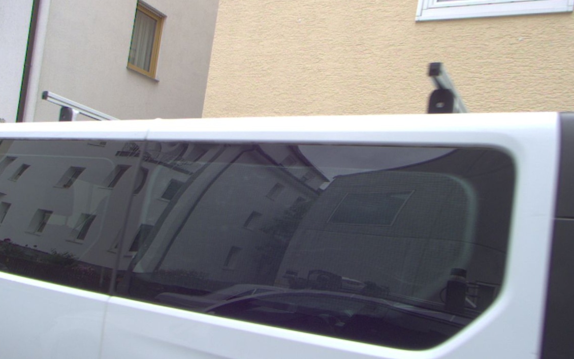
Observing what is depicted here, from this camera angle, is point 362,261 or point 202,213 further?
point 202,213

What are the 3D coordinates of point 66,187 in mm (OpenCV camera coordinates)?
(-926, 35, 2083)

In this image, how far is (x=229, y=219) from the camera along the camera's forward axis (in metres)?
1.68

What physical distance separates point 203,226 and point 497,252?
2.92 feet

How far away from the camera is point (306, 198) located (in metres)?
1.51

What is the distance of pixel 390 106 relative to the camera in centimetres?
127

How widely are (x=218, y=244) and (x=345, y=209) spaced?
16.6 inches

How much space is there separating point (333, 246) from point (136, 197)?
783 millimetres

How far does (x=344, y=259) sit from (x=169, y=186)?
71 cm

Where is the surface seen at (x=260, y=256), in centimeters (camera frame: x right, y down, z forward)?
(-8, 23, 153)

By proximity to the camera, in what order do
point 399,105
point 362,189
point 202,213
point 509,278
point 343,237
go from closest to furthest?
point 509,278 < point 399,105 < point 343,237 < point 362,189 < point 202,213

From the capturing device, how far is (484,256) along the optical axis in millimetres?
1223

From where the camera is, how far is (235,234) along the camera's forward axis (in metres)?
1.59

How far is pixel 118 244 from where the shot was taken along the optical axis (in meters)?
1.80

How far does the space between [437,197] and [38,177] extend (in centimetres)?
184

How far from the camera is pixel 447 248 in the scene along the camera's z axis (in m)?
1.29

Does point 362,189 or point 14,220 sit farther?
point 14,220

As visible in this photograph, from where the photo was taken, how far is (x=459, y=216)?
1296mm

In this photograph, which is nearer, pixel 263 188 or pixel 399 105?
pixel 399 105

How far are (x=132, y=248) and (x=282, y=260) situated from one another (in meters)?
0.57

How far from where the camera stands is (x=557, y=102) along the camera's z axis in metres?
1.10

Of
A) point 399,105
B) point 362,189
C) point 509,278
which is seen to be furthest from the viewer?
point 362,189

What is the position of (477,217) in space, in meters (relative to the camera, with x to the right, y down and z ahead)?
(0.48, 0.09, 1.27)
